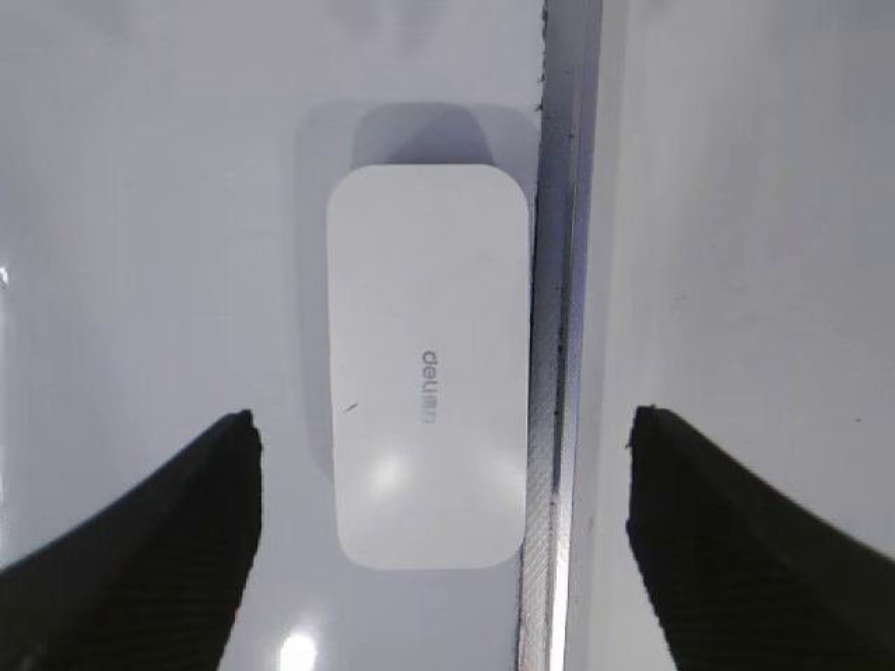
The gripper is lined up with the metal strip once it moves 4.4 cm to the right and 6.6 cm up.
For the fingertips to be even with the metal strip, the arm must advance 14.1 cm.
